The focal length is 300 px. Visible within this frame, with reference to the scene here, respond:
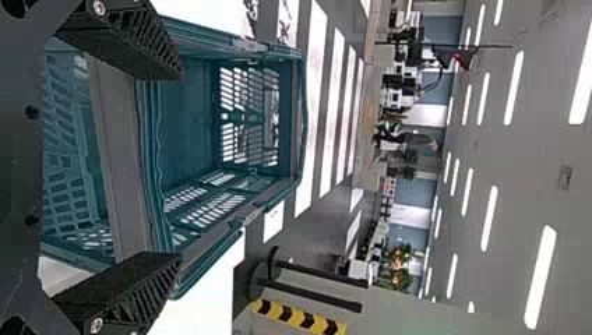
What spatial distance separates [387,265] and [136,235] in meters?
10.573

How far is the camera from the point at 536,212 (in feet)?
12.341

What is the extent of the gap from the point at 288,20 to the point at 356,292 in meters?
2.557

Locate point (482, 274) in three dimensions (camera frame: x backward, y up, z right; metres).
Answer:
(-5.555, -2.006, 3.444)

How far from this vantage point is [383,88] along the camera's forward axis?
8.593m

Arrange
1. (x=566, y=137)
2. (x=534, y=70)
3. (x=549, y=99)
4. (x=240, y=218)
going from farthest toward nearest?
(x=534, y=70) > (x=549, y=99) > (x=566, y=137) > (x=240, y=218)

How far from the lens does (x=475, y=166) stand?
730.9 cm

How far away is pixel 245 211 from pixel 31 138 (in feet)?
0.829

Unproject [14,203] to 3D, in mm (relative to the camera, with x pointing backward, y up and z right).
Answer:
(-112, -14, -105)

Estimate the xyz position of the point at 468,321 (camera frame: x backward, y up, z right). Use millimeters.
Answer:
(-2534, -1318, 1455)

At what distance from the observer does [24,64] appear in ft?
0.373

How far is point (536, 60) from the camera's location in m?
4.430

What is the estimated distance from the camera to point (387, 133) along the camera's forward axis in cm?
861.0

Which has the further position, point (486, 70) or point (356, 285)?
point (486, 70)

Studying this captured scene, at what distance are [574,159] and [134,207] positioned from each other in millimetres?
4145

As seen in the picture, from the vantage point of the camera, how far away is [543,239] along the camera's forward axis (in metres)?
3.442

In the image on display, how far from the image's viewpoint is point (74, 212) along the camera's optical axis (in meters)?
0.235

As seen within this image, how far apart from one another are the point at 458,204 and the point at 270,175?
9.452m

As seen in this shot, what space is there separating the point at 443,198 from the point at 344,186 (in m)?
7.608

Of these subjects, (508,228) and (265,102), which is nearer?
(265,102)

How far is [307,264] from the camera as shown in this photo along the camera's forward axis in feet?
13.276

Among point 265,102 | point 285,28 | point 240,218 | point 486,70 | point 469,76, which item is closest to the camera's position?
point 240,218
